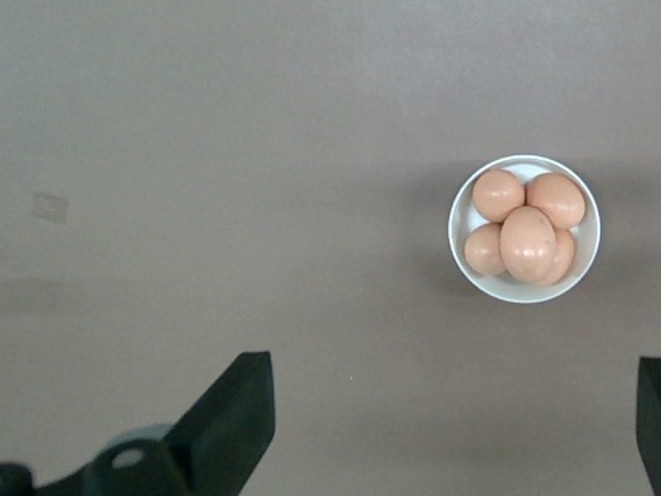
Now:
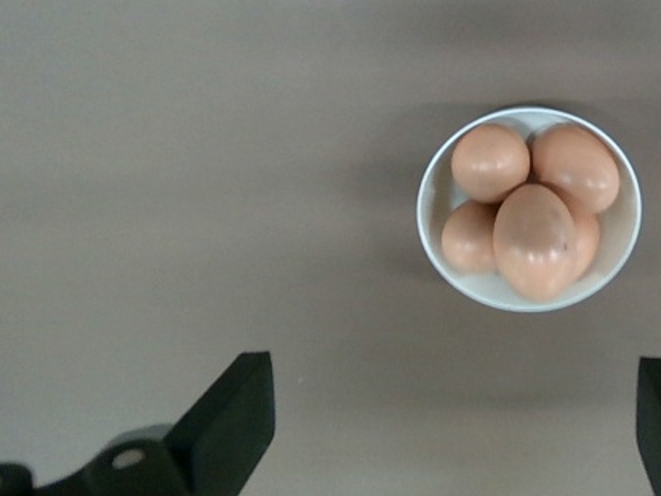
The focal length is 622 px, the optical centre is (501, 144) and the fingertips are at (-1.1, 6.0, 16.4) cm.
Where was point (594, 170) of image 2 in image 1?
[567, 199]
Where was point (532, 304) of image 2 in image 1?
[528, 297]
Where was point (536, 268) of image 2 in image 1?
[529, 260]
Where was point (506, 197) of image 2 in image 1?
[509, 215]
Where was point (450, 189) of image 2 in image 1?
[471, 216]
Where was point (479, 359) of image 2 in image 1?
[489, 359]
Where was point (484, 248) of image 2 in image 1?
[494, 252]
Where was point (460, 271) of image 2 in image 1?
[477, 272]
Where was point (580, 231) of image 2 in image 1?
[559, 239]
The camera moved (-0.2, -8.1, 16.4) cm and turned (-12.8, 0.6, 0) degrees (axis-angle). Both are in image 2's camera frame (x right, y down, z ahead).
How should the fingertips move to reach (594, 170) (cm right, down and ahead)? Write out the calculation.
In image 1: (567, 199)
Lens distortion: small
With the camera's turn undone = (567, 199) rotated by (12.8, -0.6, 0) degrees = (561, 59)
Parallax in y = 59 - 170 = -111 px
Pixels from centre = 59 - 144 = -85 px
Depth = (focal length · move down - pixels from centre · move ahead) / parallax = (622 · (-8.1) - (-85) · 16.4) / (-111) = (-5038.2 - (-1394)) / (-111) = -3644.2 / (-111) = 32.8 cm
Right of the camera = (x - centre x) · depth / focal length = (594 - 501) · 32.8 / 622 = 4.9 cm
Down from the camera = (y - centre y) · depth / focal length = (170 - 144) · 32.8 / 622 = 1.4 cm
Offset = (right, down, depth) - fingertips = (4.9, 1.4, 32.8) - (-1.1, 6.0, 16.4) = (6.0, -4.6, 16.4) cm
If I closed now, would that point be between the fingertips? no
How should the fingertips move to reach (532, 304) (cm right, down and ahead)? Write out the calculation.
In image 1: (528, 297)
Lens distortion: small
With the camera's turn undone = (528, 297) rotated by (12.8, -0.6, 0) degrees = (521, 155)
Parallax in y = 155 - 304 = -149 px
Pixels from centre = 155 - 144 = 11 px
Depth = (focal length · move down - pixels from centre · move ahead) / parallax = (622 · (-8.1) - 11 · 16.4) / (-149) = (-5038.2 - 180.4) / (-149) = -5218.6 / (-149) = 35.0 cm
Right of the camera = (x - centre x) · depth / focal length = (532 - 501) · 35.0 / 622 = 1.7 cm
Down from the camera = (y - centre y) · depth / focal length = (304 - 144) · 35.0 / 622 = 9.0 cm
Offset = (right, down, depth) - fingertips = (1.7, 9.0, 35.0) - (-1.1, 6.0, 16.4) = (2.8, 3.0, 18.6) cm
If I closed now, would that point be between the fingertips? no
